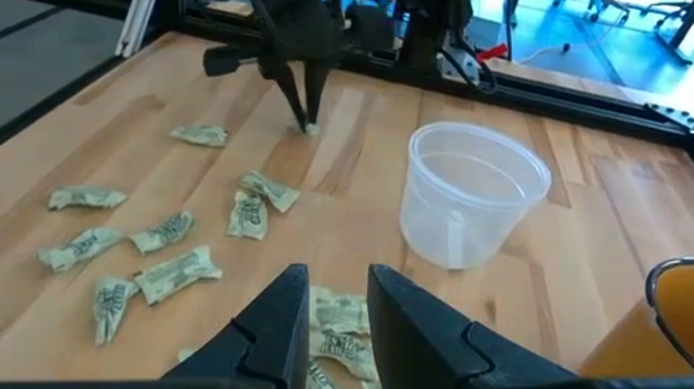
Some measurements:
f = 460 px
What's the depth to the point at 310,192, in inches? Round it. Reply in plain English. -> The point at 310,192 sits 17 inches from the camera.
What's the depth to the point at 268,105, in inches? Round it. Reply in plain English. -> The point at 268,105 sits 21 inches from the camera.
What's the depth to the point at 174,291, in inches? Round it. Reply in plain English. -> The point at 174,291 sits 12 inches from the camera.
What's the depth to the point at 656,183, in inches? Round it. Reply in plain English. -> The point at 656,183 sits 22 inches from the camera.
